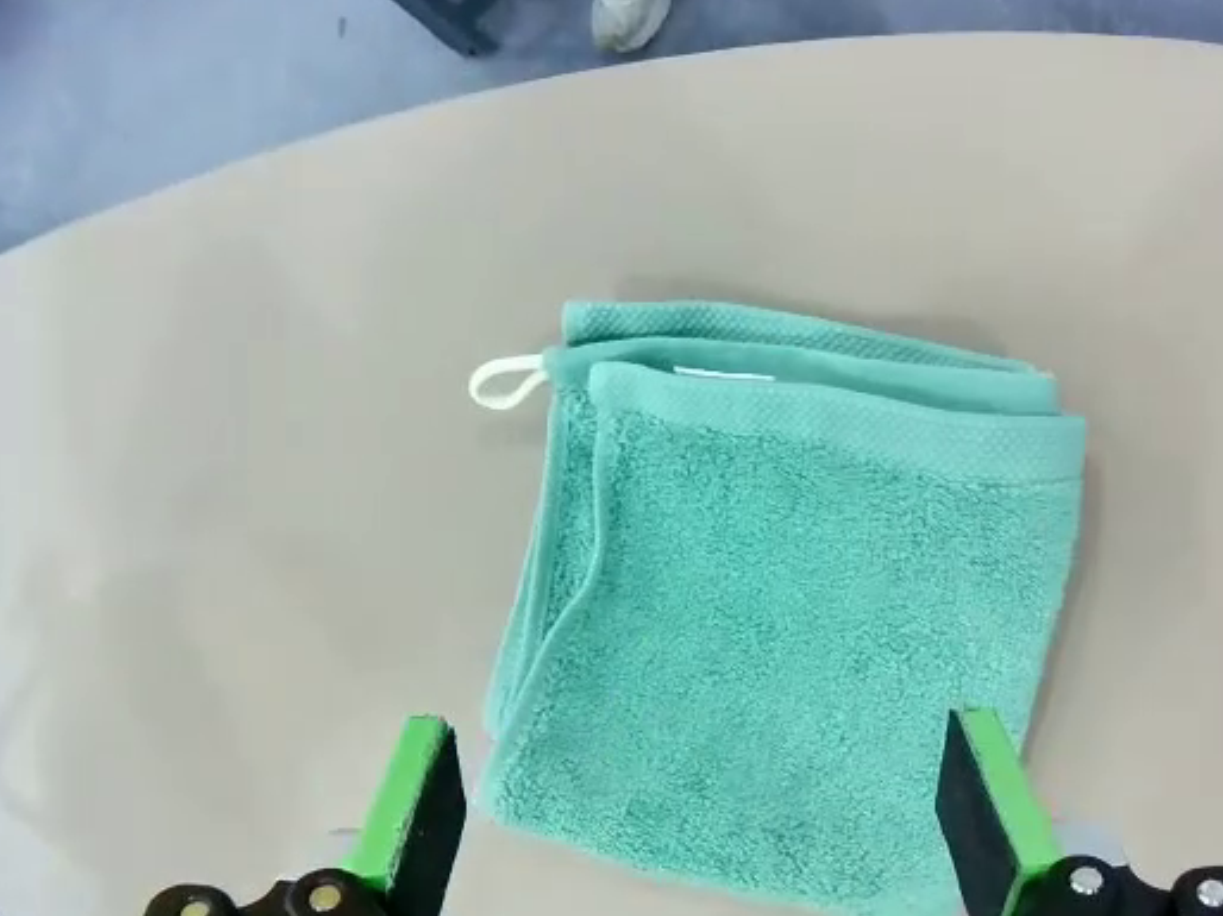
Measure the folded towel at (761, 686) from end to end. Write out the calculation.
True size ≈ 17.8 cm
Opposite edges: (720, 886), (837, 324)
Size in pixels = √((837 − 720)² + (886 − 324)²) = 574 px
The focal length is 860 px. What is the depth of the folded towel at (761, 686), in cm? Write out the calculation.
Depth = focal length × true size / size in pixels = 860 × 17.8 / 574 = 26.7 cm
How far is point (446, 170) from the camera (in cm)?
33.3
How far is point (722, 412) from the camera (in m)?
0.259
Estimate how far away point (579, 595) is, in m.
0.272
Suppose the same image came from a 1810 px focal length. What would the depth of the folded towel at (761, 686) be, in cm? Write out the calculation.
Depth = focal length × true size / size in pixels = 1810 × 17.8 / 574 = 56.1 cm
